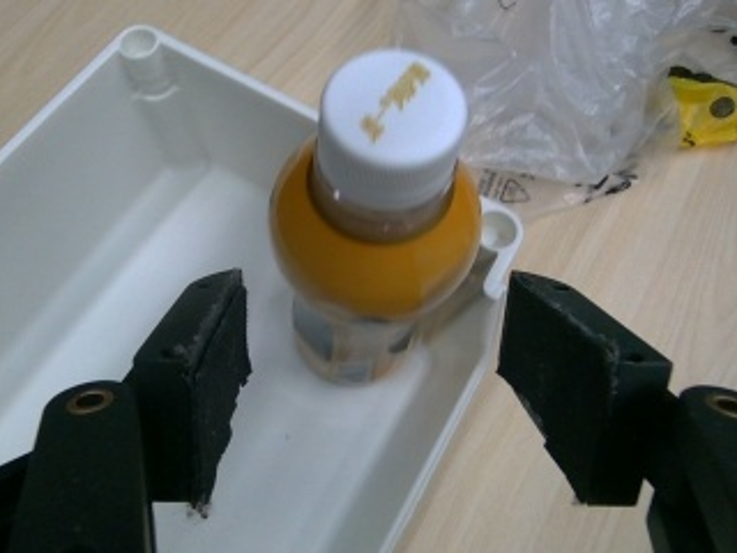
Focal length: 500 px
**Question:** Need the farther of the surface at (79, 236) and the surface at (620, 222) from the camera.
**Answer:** surface at (620, 222)

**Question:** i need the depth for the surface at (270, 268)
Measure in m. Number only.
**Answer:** 0.260

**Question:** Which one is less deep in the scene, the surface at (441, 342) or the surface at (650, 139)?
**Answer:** surface at (441, 342)

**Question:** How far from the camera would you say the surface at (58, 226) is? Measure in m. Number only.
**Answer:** 0.226

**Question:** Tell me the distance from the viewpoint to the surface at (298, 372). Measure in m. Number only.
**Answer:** 0.243

